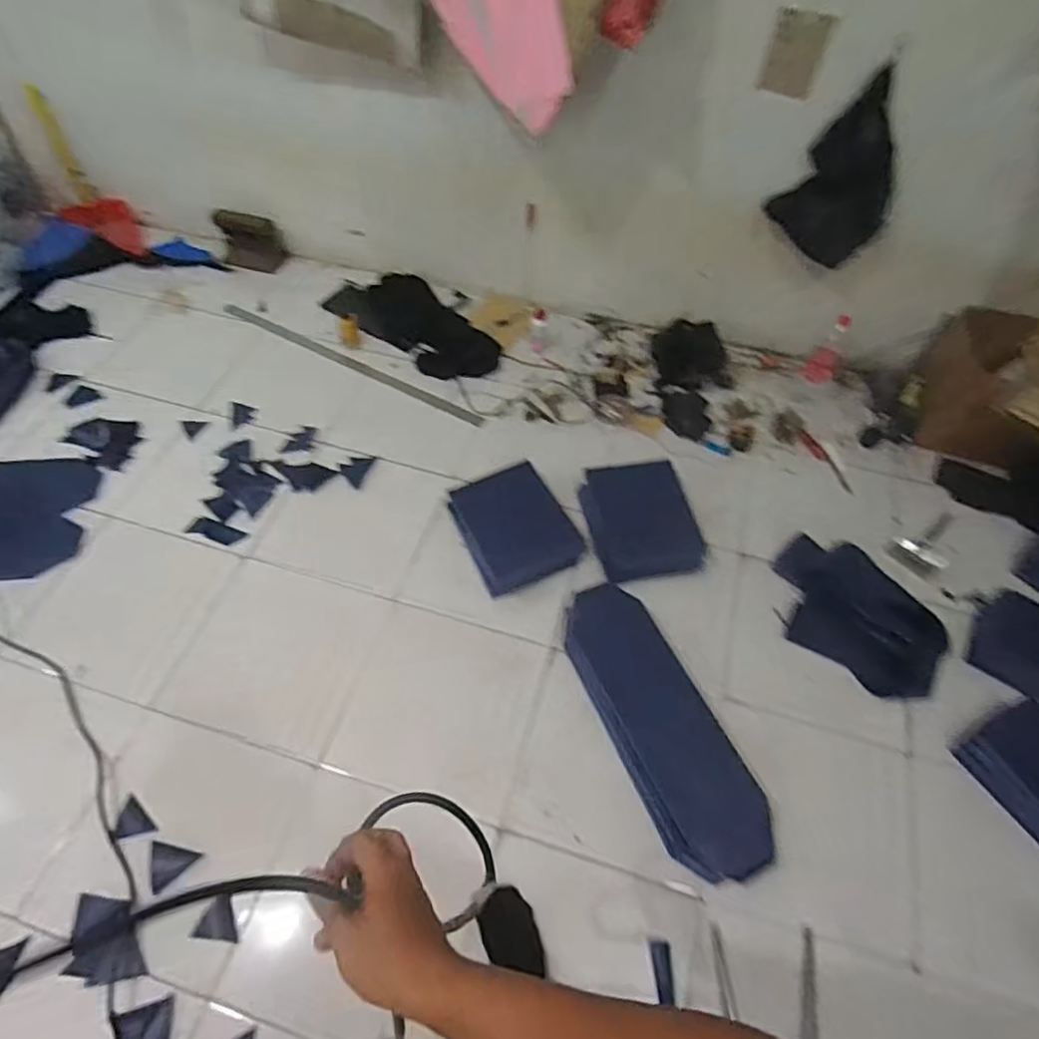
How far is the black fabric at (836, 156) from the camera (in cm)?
145.9
